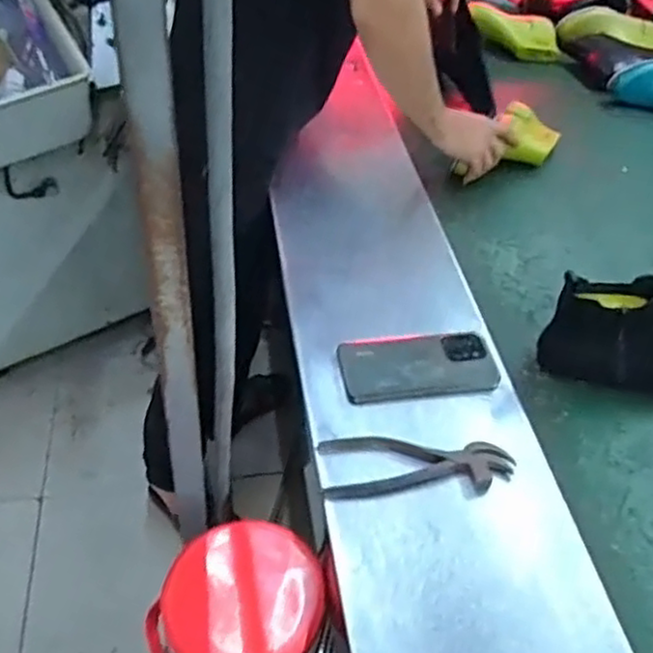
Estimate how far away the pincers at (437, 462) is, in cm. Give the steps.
Edge pixels: (331, 487), (509, 478)
True size parallel to the image plane ≈ 17.7 cm
Size in the image = √((509 − 331)² + (487 − 478)²) = 178 px
Focal length ≈ 690 px
Depth = focal length × true size ÷ size in the image = 690 × 17.7 ÷ 178 = 68.6 cm
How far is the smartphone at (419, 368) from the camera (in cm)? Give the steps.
Edge pixels: (340, 374), (493, 358)
True size parallel to the image plane ≈ 17.0 cm
Size in the image = √((493 − 340)² + (374 − 358)²) = 154 px
Depth = focal length × true size ÷ size in the image = 690 × 17.0 ÷ 154 = 76.2 cm
